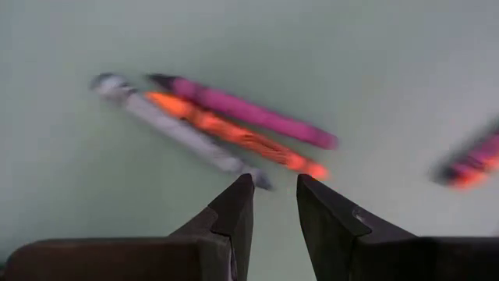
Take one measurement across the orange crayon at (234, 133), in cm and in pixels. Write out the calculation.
Physical size ≈ 11.6 cm
Edges: (147, 93), (326, 176)
Size in pixels = √((326 - 147)² + (176 - 93)²) = 197 px
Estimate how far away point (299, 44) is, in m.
0.135
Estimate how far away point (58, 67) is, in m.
0.112
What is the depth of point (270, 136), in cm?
14.7
